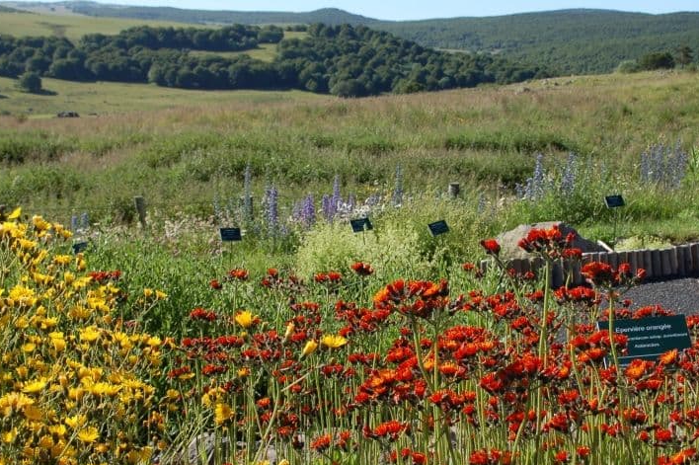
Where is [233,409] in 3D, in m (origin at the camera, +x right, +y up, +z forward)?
(-0.39, -0.59, 2.98)

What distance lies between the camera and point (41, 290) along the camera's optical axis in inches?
140

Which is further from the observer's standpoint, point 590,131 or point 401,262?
point 590,131

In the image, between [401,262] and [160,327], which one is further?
[401,262]

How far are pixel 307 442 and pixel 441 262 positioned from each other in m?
4.49

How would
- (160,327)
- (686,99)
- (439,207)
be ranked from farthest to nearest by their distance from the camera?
(686,99), (439,207), (160,327)

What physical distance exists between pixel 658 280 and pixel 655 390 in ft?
20.3

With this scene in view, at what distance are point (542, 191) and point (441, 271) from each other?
12.5 feet

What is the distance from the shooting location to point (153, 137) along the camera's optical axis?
1976 centimetres

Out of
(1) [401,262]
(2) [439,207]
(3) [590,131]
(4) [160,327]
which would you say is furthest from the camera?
(3) [590,131]

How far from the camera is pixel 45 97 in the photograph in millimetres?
72060

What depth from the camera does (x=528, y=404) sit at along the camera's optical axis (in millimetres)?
2686

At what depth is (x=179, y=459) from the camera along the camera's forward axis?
11.1ft

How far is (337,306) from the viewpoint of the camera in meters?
3.59

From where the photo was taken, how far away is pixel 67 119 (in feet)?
82.8

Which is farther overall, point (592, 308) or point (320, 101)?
point (320, 101)

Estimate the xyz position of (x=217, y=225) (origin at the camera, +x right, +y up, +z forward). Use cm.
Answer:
(-164, 9, 1106)

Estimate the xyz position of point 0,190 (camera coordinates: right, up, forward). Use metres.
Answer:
(-5.38, 0.66, 13.80)

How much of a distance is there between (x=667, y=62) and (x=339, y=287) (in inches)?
2770

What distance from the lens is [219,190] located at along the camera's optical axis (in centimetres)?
1334

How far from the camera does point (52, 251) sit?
597cm

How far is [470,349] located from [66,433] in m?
1.17

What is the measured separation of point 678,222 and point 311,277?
5.04 m
